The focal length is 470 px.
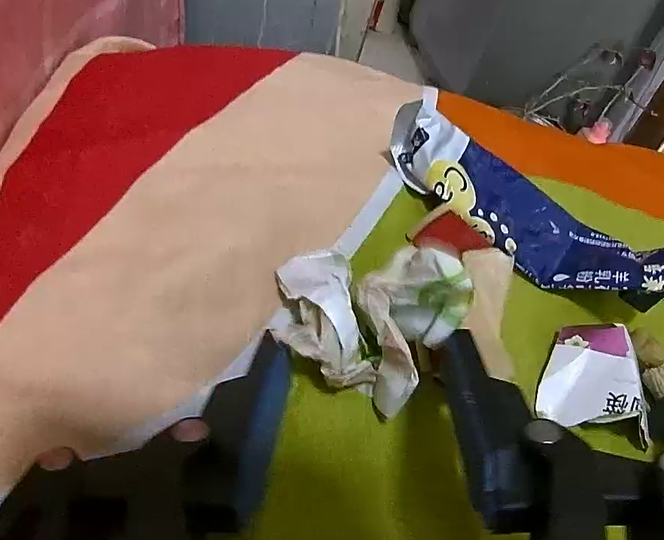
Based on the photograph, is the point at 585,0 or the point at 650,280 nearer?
the point at 650,280

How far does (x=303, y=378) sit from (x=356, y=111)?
0.398 feet

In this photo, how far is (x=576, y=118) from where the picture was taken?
3.267 feet

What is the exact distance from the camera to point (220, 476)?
0.248ft

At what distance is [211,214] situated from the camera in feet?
0.457

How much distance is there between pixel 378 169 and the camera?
0.171 meters

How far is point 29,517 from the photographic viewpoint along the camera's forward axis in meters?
0.058

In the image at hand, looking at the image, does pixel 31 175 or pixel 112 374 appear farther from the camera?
pixel 31 175

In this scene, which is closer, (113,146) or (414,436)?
(414,436)

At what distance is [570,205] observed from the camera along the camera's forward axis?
0.633ft

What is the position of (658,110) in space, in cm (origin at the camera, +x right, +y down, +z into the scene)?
(68.9, -32.3, 75.9)

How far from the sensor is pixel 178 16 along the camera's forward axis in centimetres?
40.0

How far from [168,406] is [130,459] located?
0.026 metres

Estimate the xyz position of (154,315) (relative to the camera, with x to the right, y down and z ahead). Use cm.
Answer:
(-4.7, 1.3, 11.5)

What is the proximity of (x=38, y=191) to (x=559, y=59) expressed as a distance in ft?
3.726

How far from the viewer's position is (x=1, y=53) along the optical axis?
14.3 cm

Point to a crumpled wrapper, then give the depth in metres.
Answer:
[382,319], 0.121 metres

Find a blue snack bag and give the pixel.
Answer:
(550,229)

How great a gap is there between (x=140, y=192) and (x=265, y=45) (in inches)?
19.53
